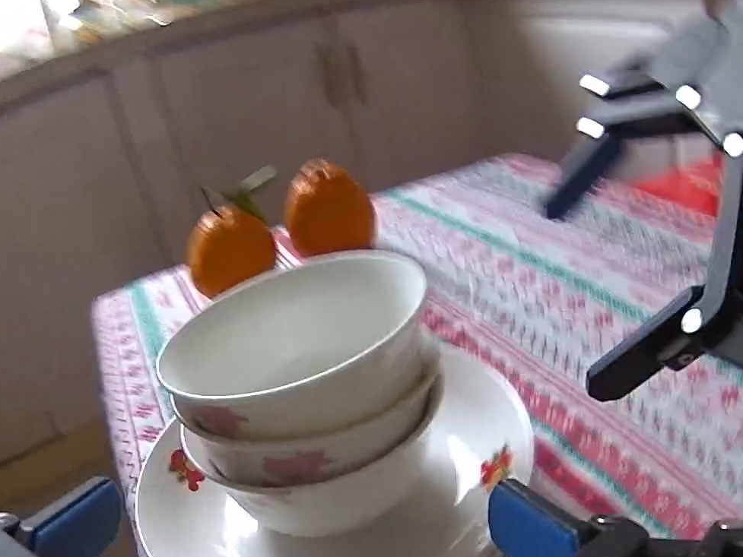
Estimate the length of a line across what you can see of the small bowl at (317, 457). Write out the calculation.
Physical span ≈ 8.0 cm
Edge pixels: (208, 463), (424, 411)
Span in pixels = √((424 − 208)² + (463 − 411)²) = 222 px
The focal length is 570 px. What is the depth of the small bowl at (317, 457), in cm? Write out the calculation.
Depth = focal length × physical span / span in pixels = 570 × 8.0 / 222 = 20.5 cm
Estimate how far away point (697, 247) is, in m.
0.41
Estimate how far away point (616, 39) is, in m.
0.82
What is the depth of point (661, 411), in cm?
27.7
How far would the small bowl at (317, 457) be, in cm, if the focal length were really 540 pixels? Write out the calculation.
Depth = focal length × physical span / span in pixels = 540 × 8.0 / 222 = 19.5 cm
